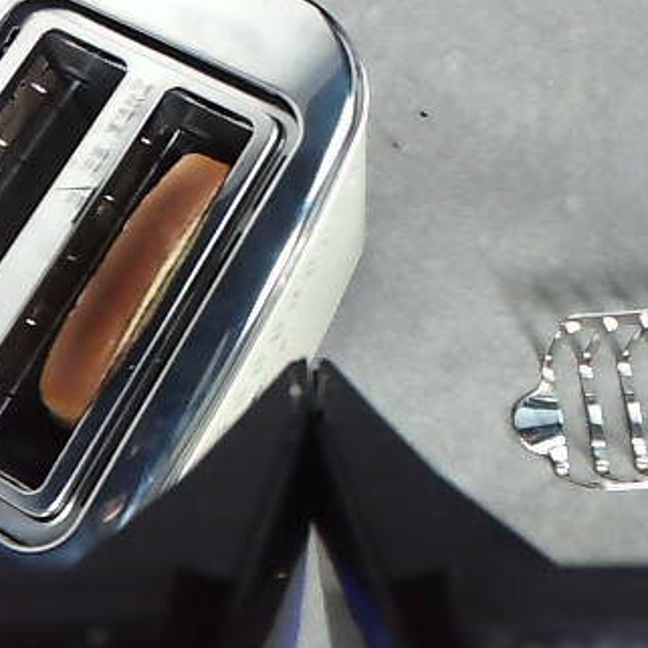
How broad is the bread? Answer in centimeters.
Around 2.2 cm
The length of the bread is what? Answer in centimeters.
Around 9.8 cm
What's the distance to the bread from the camera position? Answer in centimeters.
Around 28.7 cm
